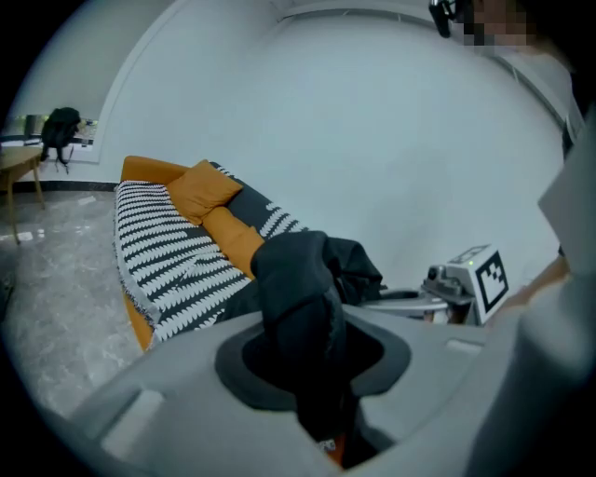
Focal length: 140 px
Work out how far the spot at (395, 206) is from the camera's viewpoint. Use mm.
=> 559 mm
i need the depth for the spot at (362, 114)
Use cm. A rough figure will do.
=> 56 cm
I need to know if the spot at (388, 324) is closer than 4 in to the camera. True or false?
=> true
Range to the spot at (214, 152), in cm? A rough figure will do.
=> 94 cm
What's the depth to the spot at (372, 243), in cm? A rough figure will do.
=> 61 cm
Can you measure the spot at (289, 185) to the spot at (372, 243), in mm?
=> 520 mm
